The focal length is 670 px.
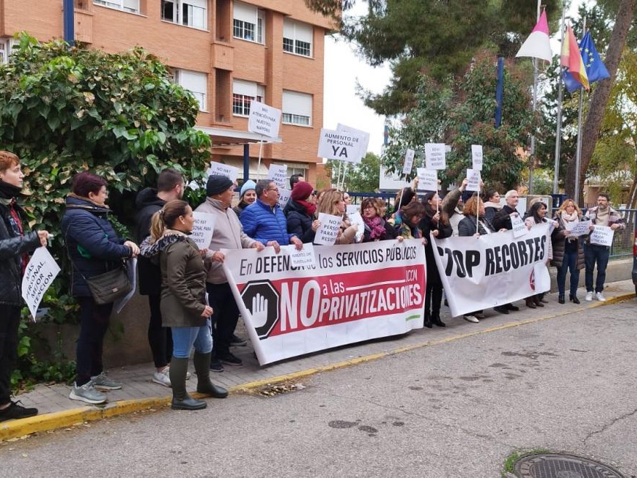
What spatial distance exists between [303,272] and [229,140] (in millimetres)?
11550

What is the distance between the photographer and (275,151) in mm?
31221

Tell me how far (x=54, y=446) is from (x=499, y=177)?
1186 centimetres

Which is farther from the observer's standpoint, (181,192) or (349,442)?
(181,192)

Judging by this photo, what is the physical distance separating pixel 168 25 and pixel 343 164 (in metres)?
19.9

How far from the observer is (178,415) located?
17.5ft

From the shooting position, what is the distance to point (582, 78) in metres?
15.8

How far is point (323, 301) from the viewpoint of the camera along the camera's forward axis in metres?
7.41

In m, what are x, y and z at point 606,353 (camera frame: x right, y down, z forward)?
(3.35, 1.33, 7.69)

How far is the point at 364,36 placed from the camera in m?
22.3

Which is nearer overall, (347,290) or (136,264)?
(136,264)

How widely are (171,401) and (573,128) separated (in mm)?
29969

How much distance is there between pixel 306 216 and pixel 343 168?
2.92 meters

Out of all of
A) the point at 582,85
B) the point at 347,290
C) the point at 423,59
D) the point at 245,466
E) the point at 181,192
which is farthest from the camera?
the point at 423,59

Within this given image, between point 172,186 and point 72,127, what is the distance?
3.66 feet

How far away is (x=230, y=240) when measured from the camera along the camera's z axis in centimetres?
651

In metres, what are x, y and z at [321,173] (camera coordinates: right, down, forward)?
(0.16, -3.38, 34.83)

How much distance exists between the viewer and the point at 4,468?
4253mm

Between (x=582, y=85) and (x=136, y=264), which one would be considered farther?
(x=582, y=85)

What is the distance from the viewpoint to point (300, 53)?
32420 millimetres

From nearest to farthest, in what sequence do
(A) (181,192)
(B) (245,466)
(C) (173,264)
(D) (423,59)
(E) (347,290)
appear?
(B) (245,466)
(C) (173,264)
(A) (181,192)
(E) (347,290)
(D) (423,59)

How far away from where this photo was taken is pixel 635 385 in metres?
6.30

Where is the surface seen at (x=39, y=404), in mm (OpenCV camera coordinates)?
(-2168, 1286, 5287)
